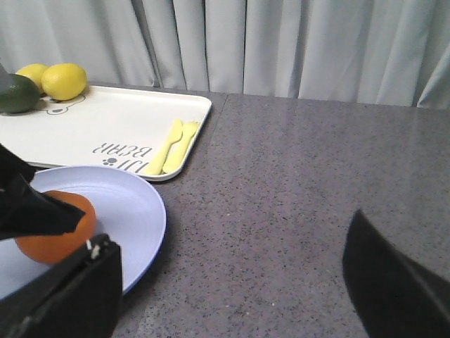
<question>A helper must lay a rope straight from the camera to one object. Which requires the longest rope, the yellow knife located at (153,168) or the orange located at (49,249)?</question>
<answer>The yellow knife</answer>
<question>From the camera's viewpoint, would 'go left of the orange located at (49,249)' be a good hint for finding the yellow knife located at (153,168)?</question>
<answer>No</answer>
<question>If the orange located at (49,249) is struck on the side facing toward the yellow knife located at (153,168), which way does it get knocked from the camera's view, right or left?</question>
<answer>Left</answer>
